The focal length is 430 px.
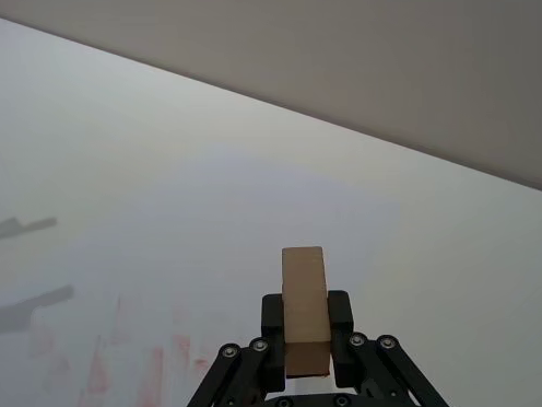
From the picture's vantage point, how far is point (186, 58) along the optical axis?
57.6cm

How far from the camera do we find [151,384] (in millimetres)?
255

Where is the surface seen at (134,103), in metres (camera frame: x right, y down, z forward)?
(-0.163, -0.121, 0.523)

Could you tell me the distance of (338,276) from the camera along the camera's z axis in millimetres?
325

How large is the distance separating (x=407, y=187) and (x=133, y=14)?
0.436 meters

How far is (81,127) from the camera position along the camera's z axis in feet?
1.567

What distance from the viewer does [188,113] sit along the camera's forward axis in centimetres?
50.7

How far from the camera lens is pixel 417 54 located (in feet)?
1.342

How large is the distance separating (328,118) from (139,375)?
0.349 meters

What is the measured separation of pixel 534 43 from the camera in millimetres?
350

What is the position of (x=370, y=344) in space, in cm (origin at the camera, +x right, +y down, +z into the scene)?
(3.5, 4.9, 14.9)

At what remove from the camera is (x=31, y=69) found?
1.950 ft

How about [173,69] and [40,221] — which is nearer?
[40,221]

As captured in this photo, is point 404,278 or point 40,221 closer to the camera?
point 404,278

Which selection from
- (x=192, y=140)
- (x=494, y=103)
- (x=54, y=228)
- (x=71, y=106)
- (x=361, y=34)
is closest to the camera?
(x=54, y=228)

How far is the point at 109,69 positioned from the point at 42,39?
170 millimetres

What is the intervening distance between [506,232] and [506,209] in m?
0.032

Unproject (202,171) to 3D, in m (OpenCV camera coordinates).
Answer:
(-0.066, -0.031, 0.421)

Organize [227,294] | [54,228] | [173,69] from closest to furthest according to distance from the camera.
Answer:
[227,294]
[54,228]
[173,69]

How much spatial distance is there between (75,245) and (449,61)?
36.5 centimetres

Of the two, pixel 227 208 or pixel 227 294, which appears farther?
pixel 227 208

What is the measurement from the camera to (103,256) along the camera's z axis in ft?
1.087

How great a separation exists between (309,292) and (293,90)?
0.378 meters
